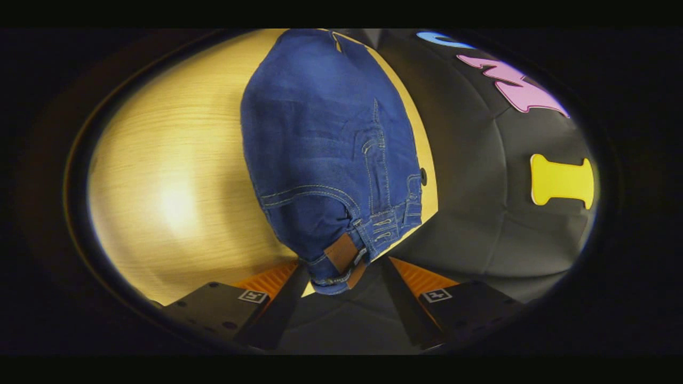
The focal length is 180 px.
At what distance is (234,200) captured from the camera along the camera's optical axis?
0.365ft

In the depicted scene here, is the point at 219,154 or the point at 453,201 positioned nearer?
the point at 219,154

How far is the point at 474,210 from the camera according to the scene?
362 mm

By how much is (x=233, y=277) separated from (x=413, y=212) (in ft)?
0.953

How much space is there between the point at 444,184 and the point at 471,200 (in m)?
0.099

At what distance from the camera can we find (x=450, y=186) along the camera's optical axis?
415 millimetres

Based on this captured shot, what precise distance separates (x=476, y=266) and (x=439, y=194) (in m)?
0.272

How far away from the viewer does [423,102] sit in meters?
0.405

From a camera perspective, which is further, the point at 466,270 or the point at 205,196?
the point at 466,270

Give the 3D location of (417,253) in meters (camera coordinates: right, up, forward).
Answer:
(0.227, -0.198, 0.457)

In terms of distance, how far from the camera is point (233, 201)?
0.364 ft

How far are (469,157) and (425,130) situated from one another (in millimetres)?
162

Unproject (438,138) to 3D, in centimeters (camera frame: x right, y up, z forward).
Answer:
(27.9, 19.1, 41.3)

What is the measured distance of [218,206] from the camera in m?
0.102

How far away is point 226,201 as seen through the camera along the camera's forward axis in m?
0.107

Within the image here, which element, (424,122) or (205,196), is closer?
(205,196)

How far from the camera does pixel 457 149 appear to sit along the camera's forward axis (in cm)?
37.8
